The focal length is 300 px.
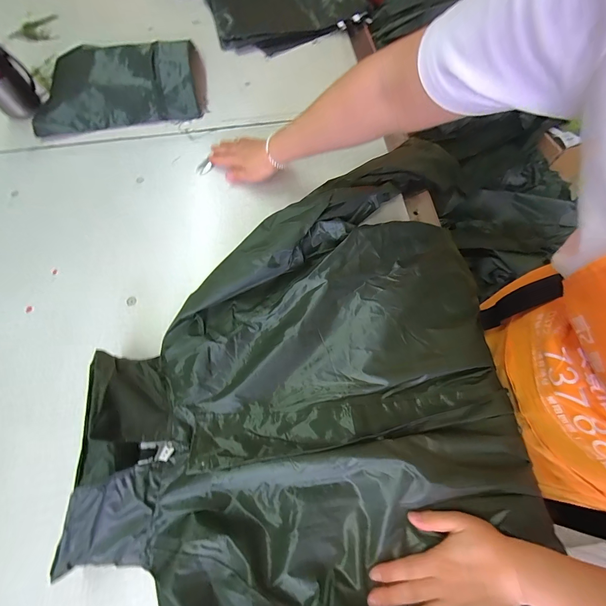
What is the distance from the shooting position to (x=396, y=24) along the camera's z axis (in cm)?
112.2

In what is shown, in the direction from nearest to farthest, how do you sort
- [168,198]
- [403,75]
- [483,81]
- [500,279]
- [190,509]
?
[483,81], [403,75], [190,509], [168,198], [500,279]

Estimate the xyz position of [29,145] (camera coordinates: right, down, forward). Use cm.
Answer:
(-53.7, -30.9, 58.3)

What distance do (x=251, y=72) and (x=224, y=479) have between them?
788mm

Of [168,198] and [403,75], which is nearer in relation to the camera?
[403,75]

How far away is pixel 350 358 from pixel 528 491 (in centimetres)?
25.6

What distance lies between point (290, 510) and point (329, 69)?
928 mm

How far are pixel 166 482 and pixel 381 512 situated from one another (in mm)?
247

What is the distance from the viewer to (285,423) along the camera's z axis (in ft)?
1.255

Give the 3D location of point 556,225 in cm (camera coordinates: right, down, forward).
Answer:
(83.7, -25.5, 98.3)

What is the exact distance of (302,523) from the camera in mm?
332

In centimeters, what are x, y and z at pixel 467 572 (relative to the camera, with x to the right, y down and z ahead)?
(16.9, 27.8, 30.7)

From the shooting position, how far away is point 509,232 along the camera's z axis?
101.6cm

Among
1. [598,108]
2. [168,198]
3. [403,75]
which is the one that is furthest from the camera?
[168,198]

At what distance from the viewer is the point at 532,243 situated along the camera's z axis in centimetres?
97.4

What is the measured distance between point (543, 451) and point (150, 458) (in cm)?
50.8

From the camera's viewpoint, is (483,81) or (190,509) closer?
(483,81)

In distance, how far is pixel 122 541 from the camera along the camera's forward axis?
32.0 centimetres

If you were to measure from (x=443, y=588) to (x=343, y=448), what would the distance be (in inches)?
6.64

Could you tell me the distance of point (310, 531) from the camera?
1.085 ft

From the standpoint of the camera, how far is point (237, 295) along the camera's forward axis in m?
0.434

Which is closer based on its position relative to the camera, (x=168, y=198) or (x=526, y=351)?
(x=526, y=351)

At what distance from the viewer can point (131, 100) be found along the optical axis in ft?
1.918
